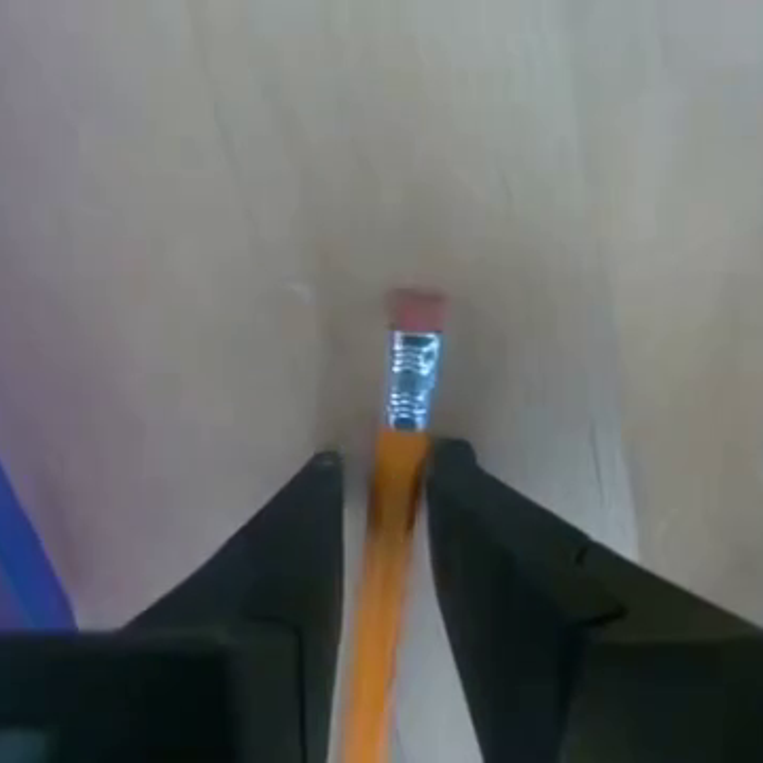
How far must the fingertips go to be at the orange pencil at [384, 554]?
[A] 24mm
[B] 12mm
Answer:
B
